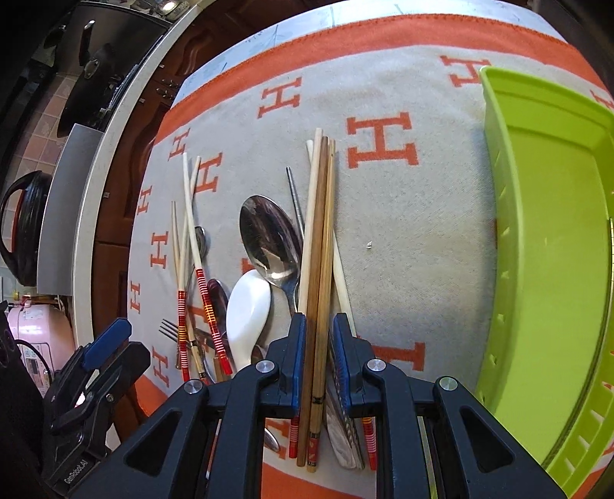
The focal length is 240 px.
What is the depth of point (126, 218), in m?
0.364
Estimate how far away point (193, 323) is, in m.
0.202
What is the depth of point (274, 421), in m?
0.155
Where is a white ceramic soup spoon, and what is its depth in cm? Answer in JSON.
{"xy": [247, 311], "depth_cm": 15.4}
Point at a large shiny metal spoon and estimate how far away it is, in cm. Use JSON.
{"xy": [270, 237], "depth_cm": 14.5}
